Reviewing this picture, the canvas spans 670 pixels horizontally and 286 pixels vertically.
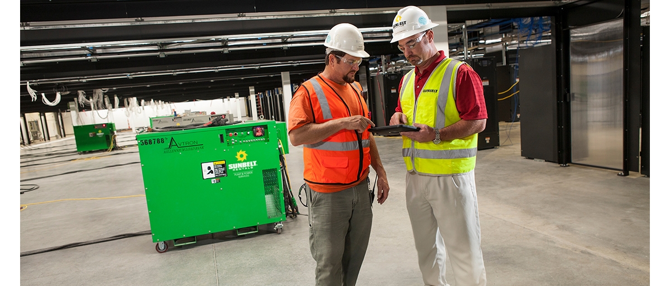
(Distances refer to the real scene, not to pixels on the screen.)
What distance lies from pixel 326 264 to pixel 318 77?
1.04 meters

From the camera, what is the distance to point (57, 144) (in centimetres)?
2356

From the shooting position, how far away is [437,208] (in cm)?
207

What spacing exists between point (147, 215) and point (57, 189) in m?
4.32

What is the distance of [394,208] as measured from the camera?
187 inches

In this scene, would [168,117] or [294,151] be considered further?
[294,151]

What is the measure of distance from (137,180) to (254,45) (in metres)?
4.14

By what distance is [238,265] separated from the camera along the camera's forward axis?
11.2ft

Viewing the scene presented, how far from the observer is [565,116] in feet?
21.2

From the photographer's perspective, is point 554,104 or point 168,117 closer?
point 554,104

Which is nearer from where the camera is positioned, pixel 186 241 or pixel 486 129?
pixel 186 241

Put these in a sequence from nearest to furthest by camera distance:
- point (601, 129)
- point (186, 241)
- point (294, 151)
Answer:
1. point (186, 241)
2. point (601, 129)
3. point (294, 151)

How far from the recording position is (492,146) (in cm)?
908

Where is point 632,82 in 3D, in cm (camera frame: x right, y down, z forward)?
(433, -87, 529)

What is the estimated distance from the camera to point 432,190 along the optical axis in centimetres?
208

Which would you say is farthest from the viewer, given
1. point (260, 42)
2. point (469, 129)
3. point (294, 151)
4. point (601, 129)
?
point (294, 151)

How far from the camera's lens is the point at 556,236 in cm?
348

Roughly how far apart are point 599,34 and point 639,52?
2.34ft

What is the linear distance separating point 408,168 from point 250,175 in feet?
7.64

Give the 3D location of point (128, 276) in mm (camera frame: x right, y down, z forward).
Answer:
(-1936, 1246, 3398)

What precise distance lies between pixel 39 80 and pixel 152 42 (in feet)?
17.6

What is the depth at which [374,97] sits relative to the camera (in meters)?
13.0

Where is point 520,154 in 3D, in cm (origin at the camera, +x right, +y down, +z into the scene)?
(408, 25, 800)
